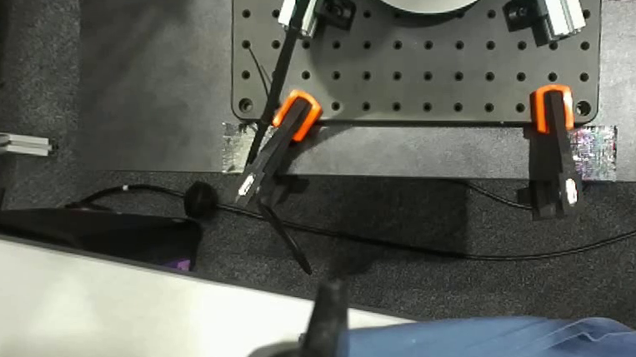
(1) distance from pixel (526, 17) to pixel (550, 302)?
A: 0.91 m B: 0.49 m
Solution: A
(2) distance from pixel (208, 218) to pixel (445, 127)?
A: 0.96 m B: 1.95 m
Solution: A
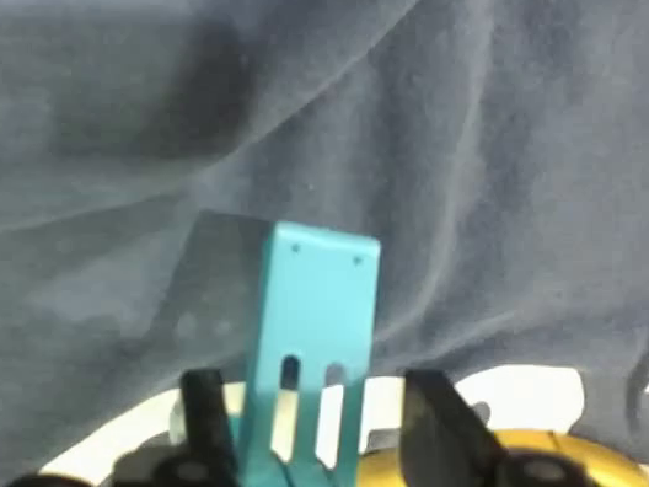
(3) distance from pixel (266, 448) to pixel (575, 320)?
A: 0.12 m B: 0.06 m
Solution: A
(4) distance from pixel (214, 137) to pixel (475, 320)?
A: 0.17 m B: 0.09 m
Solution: B
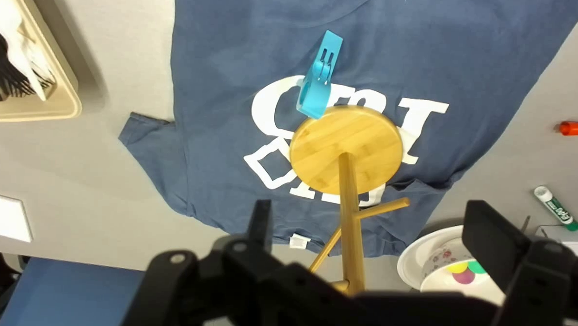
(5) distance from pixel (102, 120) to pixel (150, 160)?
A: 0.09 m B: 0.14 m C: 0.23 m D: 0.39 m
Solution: A
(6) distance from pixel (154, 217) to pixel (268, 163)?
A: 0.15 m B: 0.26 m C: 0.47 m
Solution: B
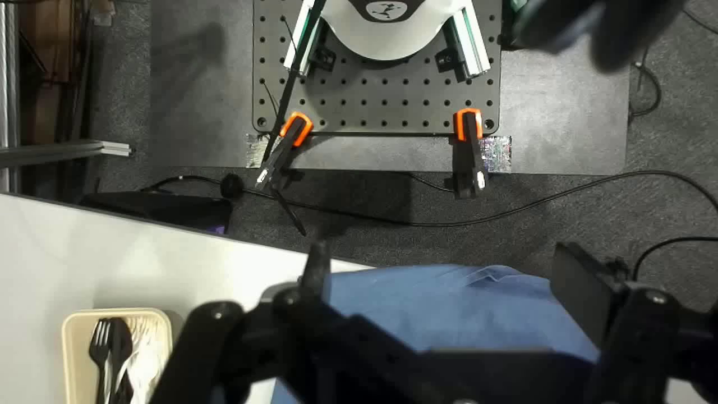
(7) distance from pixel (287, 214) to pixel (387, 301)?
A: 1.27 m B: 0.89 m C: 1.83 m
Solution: B
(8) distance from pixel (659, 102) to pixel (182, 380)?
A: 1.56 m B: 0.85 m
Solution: A
